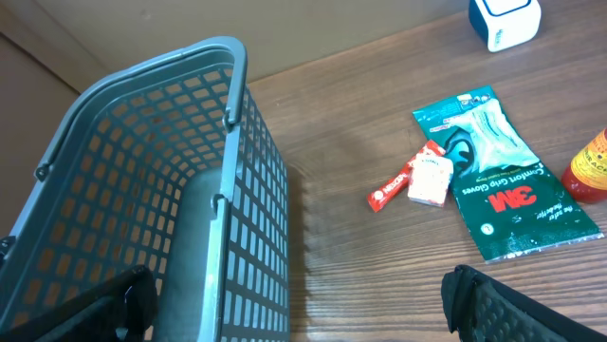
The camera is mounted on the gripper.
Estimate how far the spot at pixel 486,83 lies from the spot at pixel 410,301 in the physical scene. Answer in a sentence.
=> The spot at pixel 410,301 and the spot at pixel 486,83 sit about 16.5 in from each other.
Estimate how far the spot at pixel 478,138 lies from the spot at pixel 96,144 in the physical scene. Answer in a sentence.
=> The spot at pixel 96,144 and the spot at pixel 478,138 sit about 23.8 in from each other.
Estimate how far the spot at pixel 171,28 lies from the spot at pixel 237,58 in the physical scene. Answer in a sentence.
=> The spot at pixel 237,58 and the spot at pixel 171,28 sit about 15.5 in from each other.
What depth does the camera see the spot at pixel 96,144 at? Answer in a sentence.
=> The spot at pixel 96,144 sits 18.9 in from the camera.
